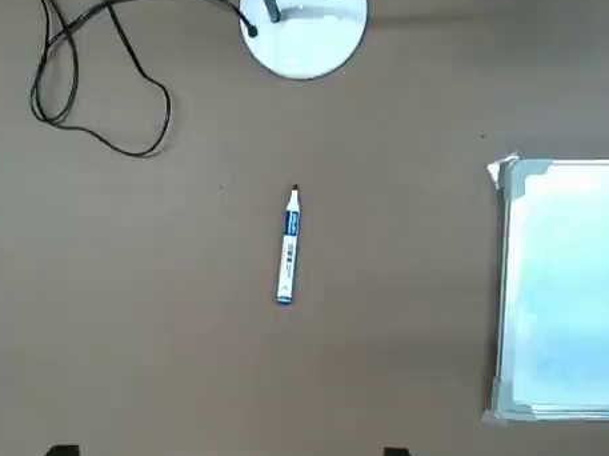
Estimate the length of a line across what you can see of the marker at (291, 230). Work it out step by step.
Actual size ≈ 13.6 cm
Opposite edges: (284, 304), (296, 185)
Apparent size = √((296 - 284)² + (304 - 185)²) = 120 px
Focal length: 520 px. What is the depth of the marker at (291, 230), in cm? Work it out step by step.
Distance from the camera = focal length · actual size / apparent size = 520 · 13.6 / 120 = 58.9 cm
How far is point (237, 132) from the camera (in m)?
0.587
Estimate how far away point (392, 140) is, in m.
0.579
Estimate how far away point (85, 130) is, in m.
0.596
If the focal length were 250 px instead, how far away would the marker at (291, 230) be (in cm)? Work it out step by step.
Distance from the camera = focal length · actual size / apparent size = 250 · 13.6 / 120 = 28.3 cm
